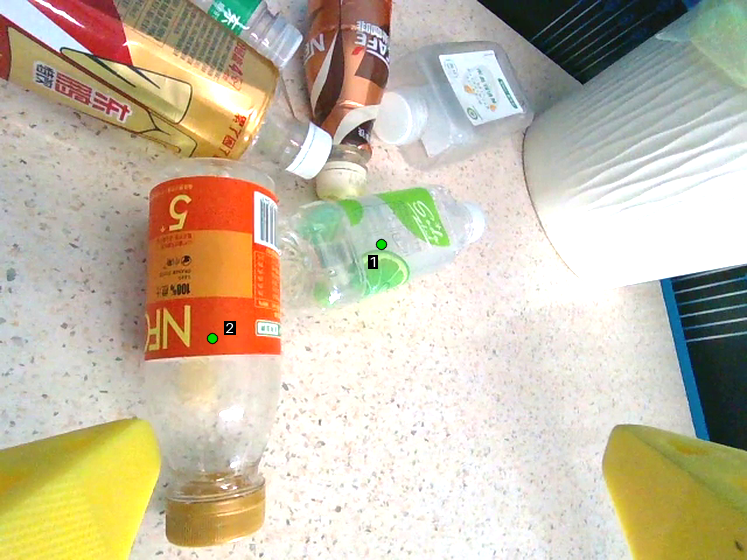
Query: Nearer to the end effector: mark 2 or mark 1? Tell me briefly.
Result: Of mark 1 and mark 2, the one the claw is nearest to is mark 2.
